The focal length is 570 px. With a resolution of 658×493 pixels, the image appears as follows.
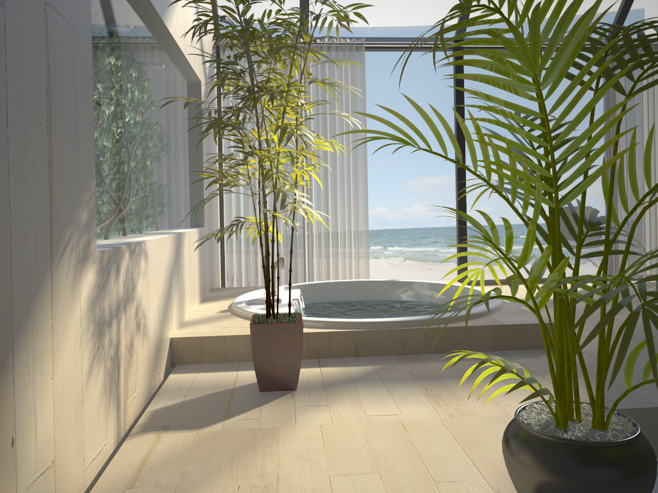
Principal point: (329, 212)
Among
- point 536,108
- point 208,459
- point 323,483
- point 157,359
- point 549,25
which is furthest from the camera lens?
point 536,108

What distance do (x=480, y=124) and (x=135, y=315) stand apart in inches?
558

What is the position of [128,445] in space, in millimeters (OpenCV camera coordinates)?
(-598, 696, 1694)

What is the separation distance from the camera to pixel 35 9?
1.22 meters

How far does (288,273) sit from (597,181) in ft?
40.3

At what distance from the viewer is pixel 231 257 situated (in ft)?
15.2

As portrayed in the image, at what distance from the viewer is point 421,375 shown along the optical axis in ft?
7.65

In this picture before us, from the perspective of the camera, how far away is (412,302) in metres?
4.04

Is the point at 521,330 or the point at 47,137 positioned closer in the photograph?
the point at 47,137

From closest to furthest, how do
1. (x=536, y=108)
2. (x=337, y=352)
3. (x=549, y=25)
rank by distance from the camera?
(x=549, y=25)
(x=337, y=352)
(x=536, y=108)

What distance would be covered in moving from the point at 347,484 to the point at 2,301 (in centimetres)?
91

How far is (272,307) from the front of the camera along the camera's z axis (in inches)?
87.8

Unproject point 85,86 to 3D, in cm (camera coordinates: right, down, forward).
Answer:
(-65, -34, 152)

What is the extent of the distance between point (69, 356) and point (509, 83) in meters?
1.17

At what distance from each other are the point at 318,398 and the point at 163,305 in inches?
32.1

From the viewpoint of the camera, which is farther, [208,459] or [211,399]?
[211,399]

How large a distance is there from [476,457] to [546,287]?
75 centimetres

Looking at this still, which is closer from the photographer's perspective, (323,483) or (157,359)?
(323,483)

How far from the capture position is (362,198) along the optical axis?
476 centimetres

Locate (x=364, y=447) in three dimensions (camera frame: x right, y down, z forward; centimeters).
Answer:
(10, 68, 165)

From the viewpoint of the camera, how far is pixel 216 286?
437cm

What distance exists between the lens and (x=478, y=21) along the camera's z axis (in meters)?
1.00

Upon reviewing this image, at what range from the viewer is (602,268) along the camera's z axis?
1220 mm
